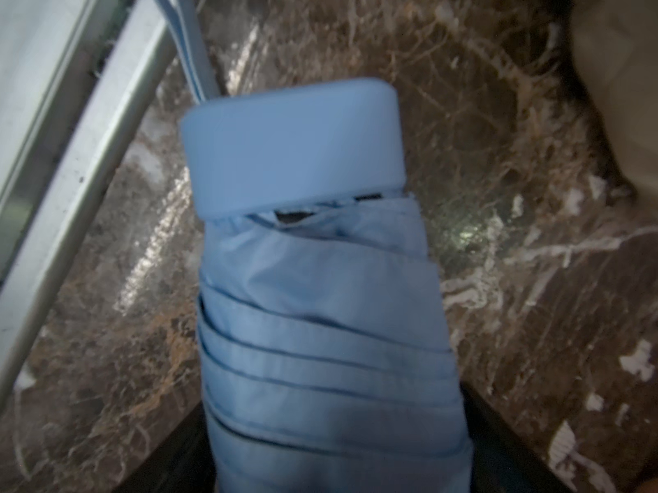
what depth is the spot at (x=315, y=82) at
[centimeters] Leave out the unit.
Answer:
8.2
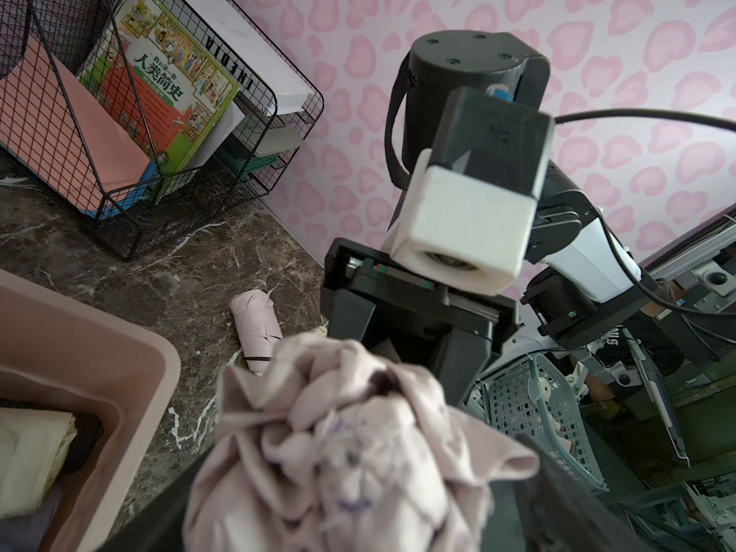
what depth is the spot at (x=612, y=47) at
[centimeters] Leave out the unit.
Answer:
52.0
